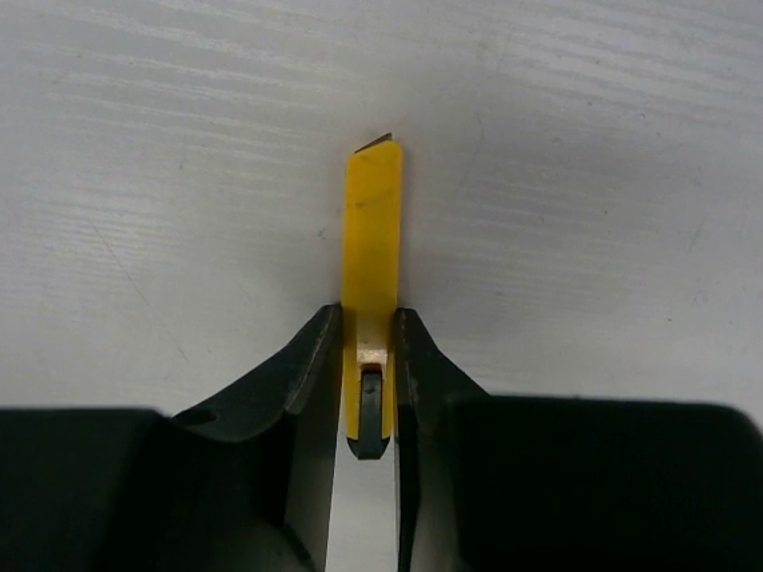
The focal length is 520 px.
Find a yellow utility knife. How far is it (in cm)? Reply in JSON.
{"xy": [373, 171], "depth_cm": 12.7}
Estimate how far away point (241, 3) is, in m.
0.114
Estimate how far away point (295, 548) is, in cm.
7.8
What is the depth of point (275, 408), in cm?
7.8
